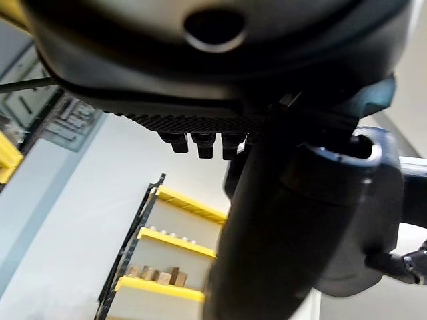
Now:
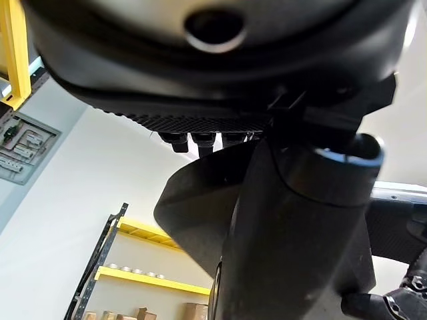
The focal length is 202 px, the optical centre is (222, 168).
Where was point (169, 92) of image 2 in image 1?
on the gripper
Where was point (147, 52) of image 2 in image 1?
on the gripper
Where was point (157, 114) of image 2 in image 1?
on the gripper
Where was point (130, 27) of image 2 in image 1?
on the gripper
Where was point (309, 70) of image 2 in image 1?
on the gripper
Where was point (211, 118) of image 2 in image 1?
on the gripper
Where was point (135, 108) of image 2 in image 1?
on the gripper
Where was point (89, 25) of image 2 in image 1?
on the gripper
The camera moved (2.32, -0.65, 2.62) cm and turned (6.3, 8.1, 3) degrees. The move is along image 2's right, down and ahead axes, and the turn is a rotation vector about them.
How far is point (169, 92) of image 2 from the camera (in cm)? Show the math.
Match in image 1: it moves with the camera, so can't triangulate
Depth by eye: about 5.5 cm
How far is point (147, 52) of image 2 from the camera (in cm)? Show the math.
Match in image 1: it moves with the camera, so can't triangulate
Depth by eye: about 4.9 cm
